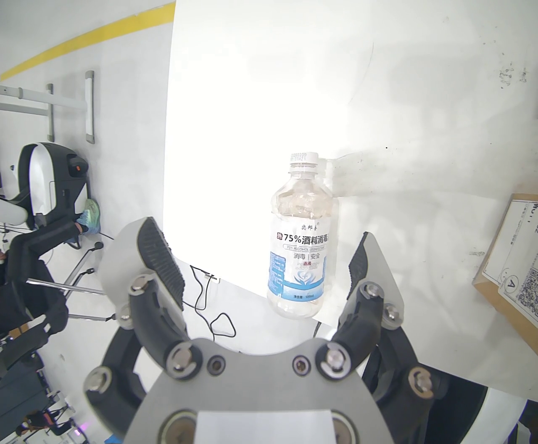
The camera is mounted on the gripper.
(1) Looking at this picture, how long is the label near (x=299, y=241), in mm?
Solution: 89 mm
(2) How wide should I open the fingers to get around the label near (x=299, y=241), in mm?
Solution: 59 mm
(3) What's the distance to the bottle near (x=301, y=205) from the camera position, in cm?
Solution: 19.7 cm
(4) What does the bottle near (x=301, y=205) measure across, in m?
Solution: 0.060 m
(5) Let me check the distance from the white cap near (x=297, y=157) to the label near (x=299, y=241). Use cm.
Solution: 8.2 cm
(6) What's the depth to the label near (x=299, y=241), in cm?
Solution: 20.2 cm
